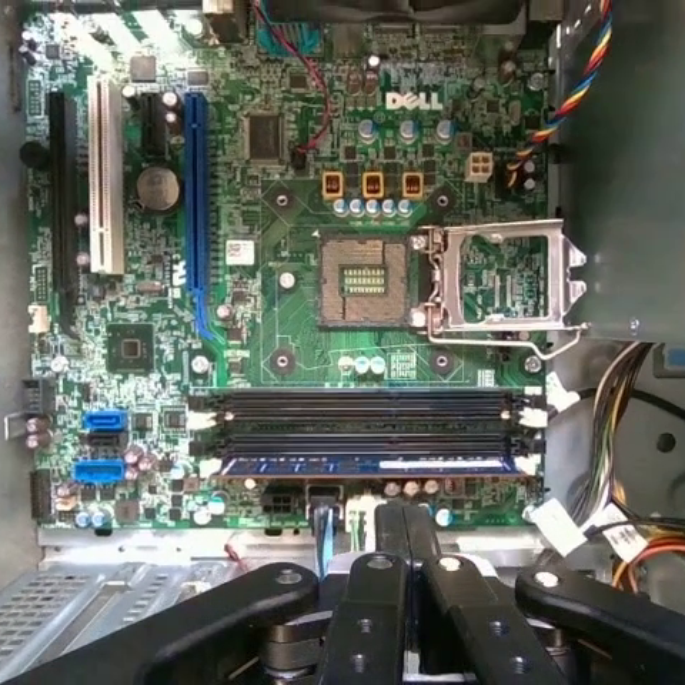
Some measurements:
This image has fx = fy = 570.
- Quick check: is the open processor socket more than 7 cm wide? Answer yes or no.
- No
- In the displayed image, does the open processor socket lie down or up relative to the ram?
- Up
